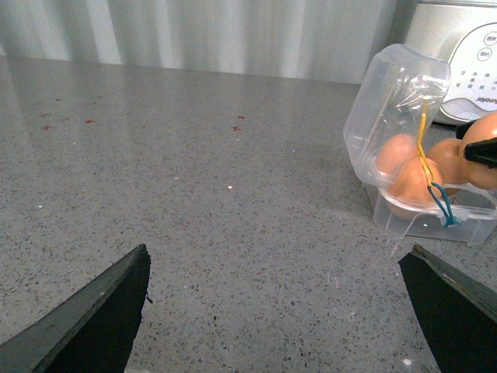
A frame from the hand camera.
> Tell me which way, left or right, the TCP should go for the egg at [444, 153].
right
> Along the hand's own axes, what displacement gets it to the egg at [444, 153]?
17.2 centimeters to the right, 4.2 centimeters down, 18.5 centimeters forward
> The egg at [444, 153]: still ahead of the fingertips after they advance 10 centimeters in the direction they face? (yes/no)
yes
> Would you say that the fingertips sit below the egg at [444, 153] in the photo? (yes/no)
yes
